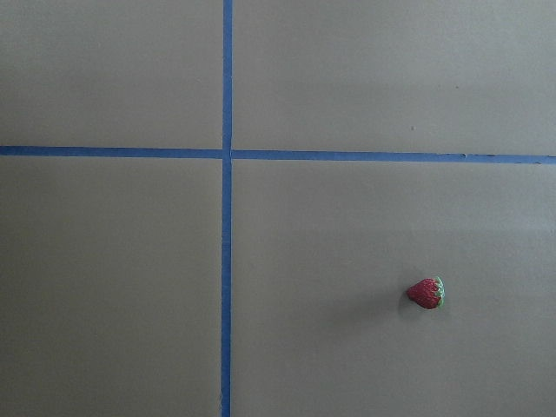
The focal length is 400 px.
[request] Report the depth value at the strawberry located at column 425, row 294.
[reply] 415 mm
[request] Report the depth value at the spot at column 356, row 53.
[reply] 451 mm
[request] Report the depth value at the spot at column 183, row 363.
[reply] 416 mm
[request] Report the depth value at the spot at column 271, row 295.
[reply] 428 mm
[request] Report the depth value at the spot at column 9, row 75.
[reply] 417 mm
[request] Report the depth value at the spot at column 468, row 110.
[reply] 459 mm
